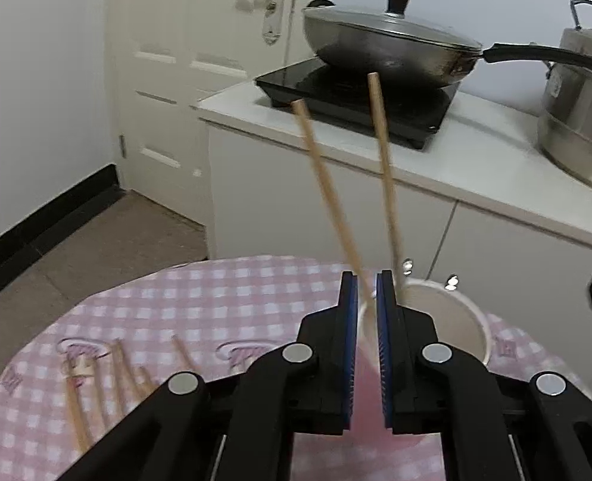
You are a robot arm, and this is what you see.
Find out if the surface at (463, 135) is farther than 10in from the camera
Yep.

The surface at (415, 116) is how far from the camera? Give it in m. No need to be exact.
0.46m.

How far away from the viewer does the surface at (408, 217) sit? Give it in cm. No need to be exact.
46cm.

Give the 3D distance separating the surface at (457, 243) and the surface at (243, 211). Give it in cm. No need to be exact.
33cm.

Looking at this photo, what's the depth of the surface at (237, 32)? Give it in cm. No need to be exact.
95cm.

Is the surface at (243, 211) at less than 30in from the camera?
Yep.

